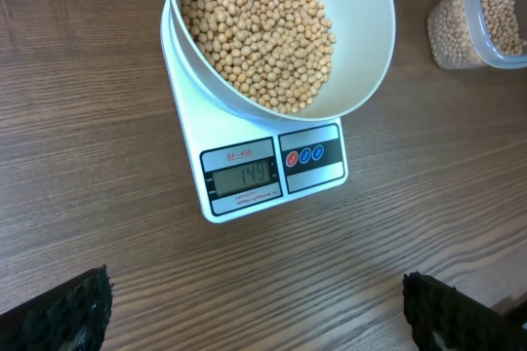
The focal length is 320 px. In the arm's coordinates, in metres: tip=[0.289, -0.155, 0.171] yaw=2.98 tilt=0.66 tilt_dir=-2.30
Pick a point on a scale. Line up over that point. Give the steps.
Scale: pixel (265, 162)
Going straight down, the gripper lands at: (180, 233)
Error right in the picture ≈ 0.069 m
Error up in the picture ≈ 0.062 m
Picture right, in the arm's axes = (cos(yaw), sin(yaw)) = (cos(2.98), sin(2.98)) = (-0.987, 0.161)
Picture up, in the arm's axes = (-sin(yaw), cos(yaw)) = (-0.161, -0.987)
Move = error right × picture right + error up × picture up = 0.069 × (-0.987, 0.161) + 0.062 × (-0.161, -0.987) = (-0.078, -0.050) m
Target = tip + move = (0.289, -0.155) + (-0.078, -0.050) = (0.211, -0.205) m
Length of the move = √((-0.078)² + (-0.050)²) = 0.093 m
Lined up before moving (within 0.02 m)? 0.093 ≥ 0.02, so no
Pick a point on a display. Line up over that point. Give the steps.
Display: pixel (239, 178)
Going straight down, the gripper lands at: (180, 233)
Error right in the picture ≈ 0.046 m
Error up in the picture ≈ 0.047 m
Picture right, in the arm's axes = (cos(yaw), sin(yaw)) = (cos(2.98), sin(2.98)) = (-0.987, 0.161)
Picture up, in the arm's axes = (-sin(yaw), cos(yaw)) = (-0.161, -0.987)
Move = error right × picture right + error up × picture up = 0.046 × (-0.987, 0.161) + 0.047 × (-0.161, -0.987) = (-0.053, -0.039) m
Target = tip + move = (0.289, -0.155) + (-0.053, -0.039) = (0.236, -0.194) m
Length of the move = √((-0.053)² + (-0.039)²) = 0.066 m
Lined up before moving (within 0.02 m)? 0.066 ≥ 0.02, so no
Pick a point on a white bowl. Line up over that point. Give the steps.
White bowl: pixel (363, 18)
Going straight down, the gripper lands at: (180, 233)
Error right in the picture ≈ 0.129 m
Error up in the picture ≈ 0.176 m
Picture right, in the arm's axes = (cos(yaw), sin(yaw)) = (cos(2.98), sin(2.98)) = (-0.987, 0.161)
Picture up, in the arm's axes = (-sin(yaw), cos(yaw)) = (-0.161, -0.987)
Move = error right × picture right + error up × picture up = 0.129 × (-0.987, 0.161) + 0.176 × (-0.161, -0.987) = (-0.156, -0.153) m
Target = tip + move = (0.289, -0.155) + (-0.156, -0.153) = (0.133, -0.308) m
Length of the move = √((-0.156)² + (-0.153)²) = 0.219 m
Lined up before moving (within 0.02 m)? 0.219 ≥ 0.02, so no
